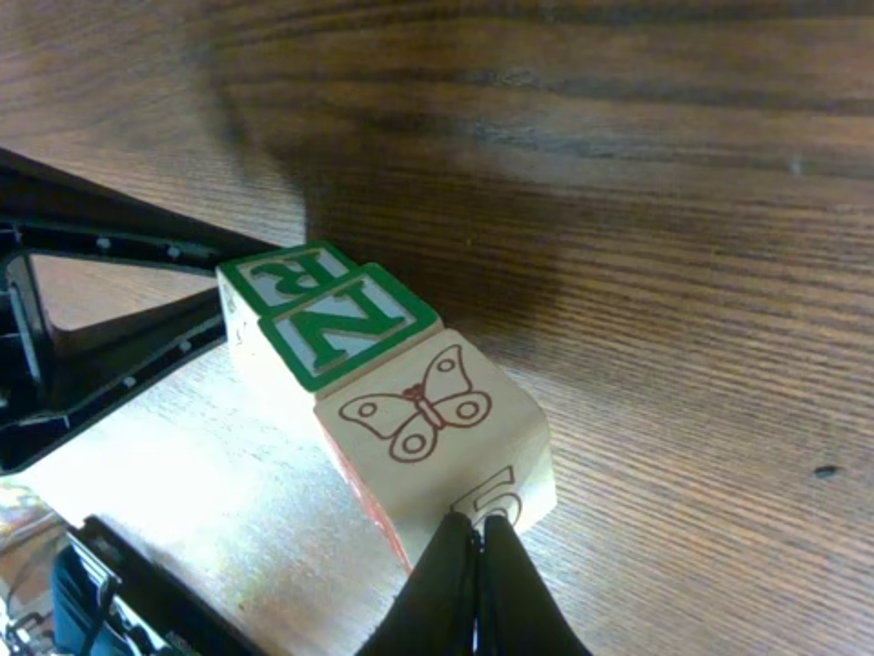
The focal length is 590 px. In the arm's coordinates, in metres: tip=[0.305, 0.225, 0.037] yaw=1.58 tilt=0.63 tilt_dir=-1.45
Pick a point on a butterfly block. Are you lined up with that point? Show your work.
Butterfly block: pixel (434, 427)
Going straight down, the gripper lands at: (526, 484)
Offset right in the image: about -0.012 m
Offset up in the image: about 0.015 m
Image right, in the arm's axes = (cos(yaw), sin(yaw)) = (cos(1.58), sin(1.58)) = (-0.009, 1.000)
Image up, in the arm's axes = (-sin(yaw), cos(yaw)) = (-1.000, -0.009)
Move = offset right * image right + offset up * image up = -0.012 * (-0.009, 1.000) + 0.015 * (-1.000, -0.009) = (-0.015, -0.012) m
Target = tip + move = (0.305, 0.225) + (-0.015, -0.012) = (0.290, 0.213) m
Length of the move = sqrt((-0.015)^2 + (-0.012)^2) = 0.019 m
Lined up (within 0.02 m)? 0.019 < 0.02, so yes
